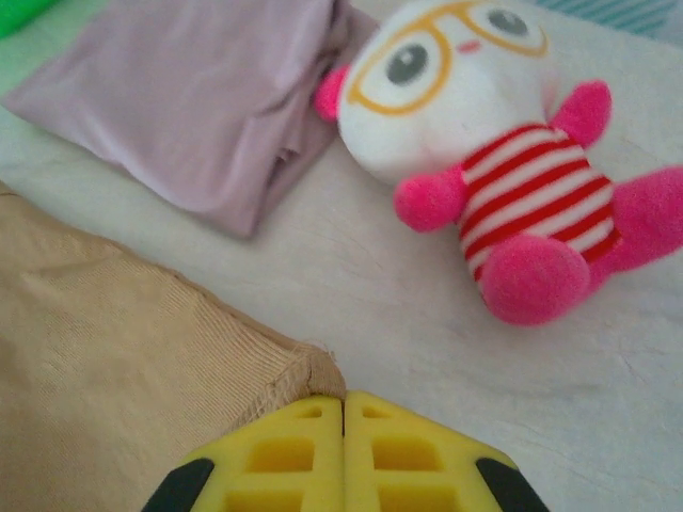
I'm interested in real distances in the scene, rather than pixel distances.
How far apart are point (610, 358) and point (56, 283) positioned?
315 millimetres

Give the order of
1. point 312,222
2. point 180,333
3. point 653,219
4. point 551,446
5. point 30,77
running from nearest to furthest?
1. point 653,219
2. point 551,446
3. point 180,333
4. point 312,222
5. point 30,77

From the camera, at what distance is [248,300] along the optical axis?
24.9 centimetres

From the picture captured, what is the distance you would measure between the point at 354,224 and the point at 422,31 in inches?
4.37

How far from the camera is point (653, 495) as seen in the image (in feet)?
0.617

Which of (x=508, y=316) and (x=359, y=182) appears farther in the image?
(x=359, y=182)

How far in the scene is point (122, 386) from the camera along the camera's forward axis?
0.230m

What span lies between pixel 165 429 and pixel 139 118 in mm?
197

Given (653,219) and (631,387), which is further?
(631,387)

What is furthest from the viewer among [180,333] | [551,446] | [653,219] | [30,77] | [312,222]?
[30,77]

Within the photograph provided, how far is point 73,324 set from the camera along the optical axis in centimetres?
24.6

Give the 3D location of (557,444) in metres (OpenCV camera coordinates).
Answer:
(0.106, 0.090, 0.200)

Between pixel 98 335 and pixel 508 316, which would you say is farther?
pixel 98 335

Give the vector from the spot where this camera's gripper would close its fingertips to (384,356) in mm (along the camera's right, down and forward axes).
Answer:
(25, 19, 134)

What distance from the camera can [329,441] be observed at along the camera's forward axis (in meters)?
0.068

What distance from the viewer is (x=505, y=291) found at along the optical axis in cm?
17.5

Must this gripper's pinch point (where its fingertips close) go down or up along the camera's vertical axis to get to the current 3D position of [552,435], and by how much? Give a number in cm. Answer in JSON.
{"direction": "down", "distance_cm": 5.1}

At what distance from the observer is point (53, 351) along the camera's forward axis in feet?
0.799

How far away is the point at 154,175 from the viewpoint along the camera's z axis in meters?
0.262

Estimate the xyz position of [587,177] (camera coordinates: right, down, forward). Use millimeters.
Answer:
(113, -36, 188)

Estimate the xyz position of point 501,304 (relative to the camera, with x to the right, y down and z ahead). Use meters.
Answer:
(0.070, 0.020, 0.178)

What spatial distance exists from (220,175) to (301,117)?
6.3 cm

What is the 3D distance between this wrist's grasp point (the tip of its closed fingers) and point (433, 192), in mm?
126

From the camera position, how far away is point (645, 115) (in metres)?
0.267

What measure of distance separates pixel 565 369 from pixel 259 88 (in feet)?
0.803

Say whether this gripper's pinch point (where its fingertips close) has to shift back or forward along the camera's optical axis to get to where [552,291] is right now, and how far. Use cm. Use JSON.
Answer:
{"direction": "forward", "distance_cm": 7.6}

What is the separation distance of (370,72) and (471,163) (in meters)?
0.073
